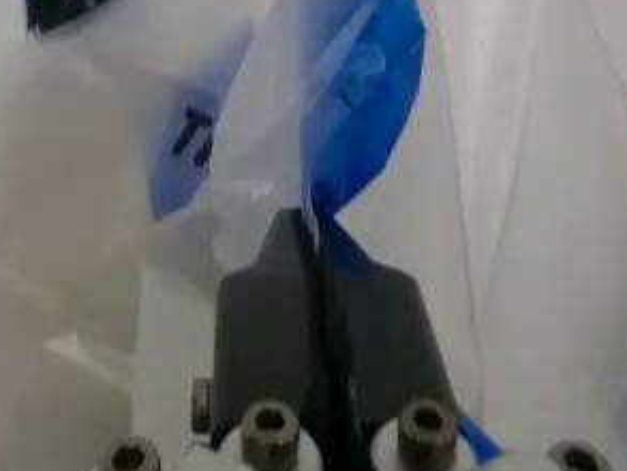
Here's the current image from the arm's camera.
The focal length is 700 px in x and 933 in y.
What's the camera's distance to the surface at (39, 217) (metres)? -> Approximately 0.356 m.
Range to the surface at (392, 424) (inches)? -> Approximately 3.5 in.
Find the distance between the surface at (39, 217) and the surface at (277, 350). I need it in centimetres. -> Approximately 29.1 cm.
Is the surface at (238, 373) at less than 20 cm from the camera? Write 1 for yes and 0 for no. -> 1
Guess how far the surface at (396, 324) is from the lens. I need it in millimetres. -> Approximately 106 mm.
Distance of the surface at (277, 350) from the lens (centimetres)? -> Approximately 10.0 cm.
